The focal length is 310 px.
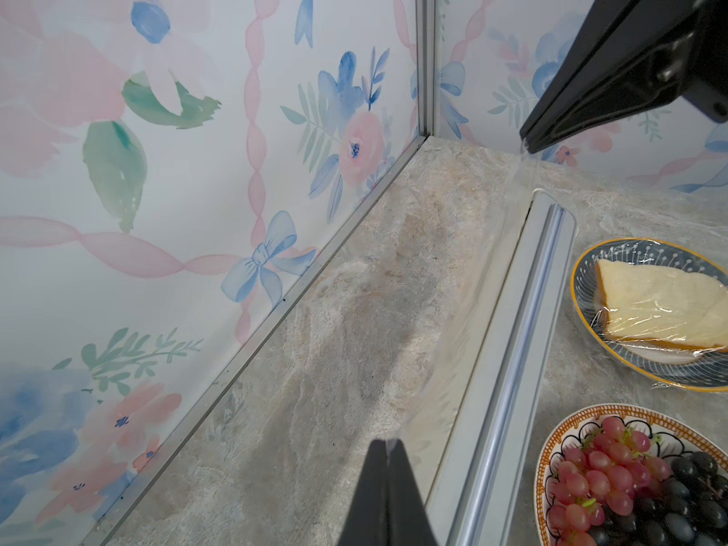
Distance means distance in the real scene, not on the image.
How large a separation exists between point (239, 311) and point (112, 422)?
172 mm

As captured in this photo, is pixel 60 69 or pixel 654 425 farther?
pixel 654 425

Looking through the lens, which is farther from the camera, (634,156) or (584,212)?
(634,156)

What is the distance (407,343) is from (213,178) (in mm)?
306

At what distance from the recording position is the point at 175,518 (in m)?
0.348

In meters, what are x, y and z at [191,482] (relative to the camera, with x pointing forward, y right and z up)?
(0.367, -0.198, -0.227)

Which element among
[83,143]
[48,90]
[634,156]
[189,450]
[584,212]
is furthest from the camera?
[634,156]

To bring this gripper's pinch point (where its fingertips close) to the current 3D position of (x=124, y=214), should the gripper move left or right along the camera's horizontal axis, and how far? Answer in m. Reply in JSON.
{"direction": "left", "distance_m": 0.232}

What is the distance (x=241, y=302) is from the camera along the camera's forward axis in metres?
0.457

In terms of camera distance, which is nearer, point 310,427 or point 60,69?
point 60,69

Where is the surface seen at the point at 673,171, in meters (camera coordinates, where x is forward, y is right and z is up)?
(0.521, 0.569, 0.175)

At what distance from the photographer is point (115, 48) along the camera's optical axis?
0.878 feet

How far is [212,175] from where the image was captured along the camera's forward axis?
14.43 inches

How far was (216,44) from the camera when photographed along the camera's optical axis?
0.328 metres

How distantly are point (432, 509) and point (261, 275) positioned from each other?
412 mm

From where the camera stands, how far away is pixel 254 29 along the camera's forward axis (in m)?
0.354

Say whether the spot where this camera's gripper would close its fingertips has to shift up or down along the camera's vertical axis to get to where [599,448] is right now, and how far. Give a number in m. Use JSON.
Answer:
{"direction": "down", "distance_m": 0.114}

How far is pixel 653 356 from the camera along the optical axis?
322mm

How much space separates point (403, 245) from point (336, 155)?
0.606 ft

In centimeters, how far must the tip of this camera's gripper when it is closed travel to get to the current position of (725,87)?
22.1

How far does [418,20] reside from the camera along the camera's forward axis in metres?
0.591

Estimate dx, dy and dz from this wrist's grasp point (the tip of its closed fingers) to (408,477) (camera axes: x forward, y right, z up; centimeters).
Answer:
(-1.9, 0.4, 0.4)

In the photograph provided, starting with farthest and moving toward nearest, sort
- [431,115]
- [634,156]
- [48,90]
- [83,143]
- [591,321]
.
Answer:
[431,115]
[634,156]
[591,321]
[83,143]
[48,90]

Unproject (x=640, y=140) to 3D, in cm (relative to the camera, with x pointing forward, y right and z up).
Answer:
(52.2, 50.5, 22.7)

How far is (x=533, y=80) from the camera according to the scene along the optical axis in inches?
21.96

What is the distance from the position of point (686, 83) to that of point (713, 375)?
323 mm

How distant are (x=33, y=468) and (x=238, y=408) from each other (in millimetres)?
178
